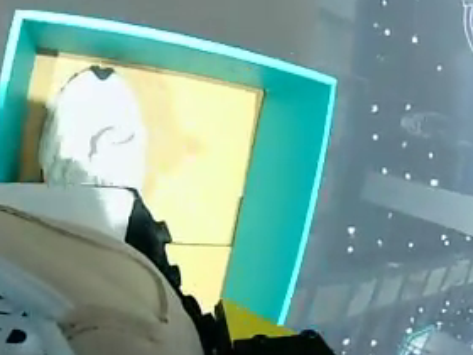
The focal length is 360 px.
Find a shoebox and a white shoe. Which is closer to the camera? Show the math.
Shoebox: at (237, 120), depth ~ 44.7 cm
White shoe: at (93, 139), depth ~ 32.1 cm
Depths: 32.1 < 44.7
Closer to the camera: white shoe
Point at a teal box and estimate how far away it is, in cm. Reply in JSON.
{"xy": [301, 95], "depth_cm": 37.7}
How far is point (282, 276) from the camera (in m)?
0.368
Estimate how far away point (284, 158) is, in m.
0.393
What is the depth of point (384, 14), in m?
0.518
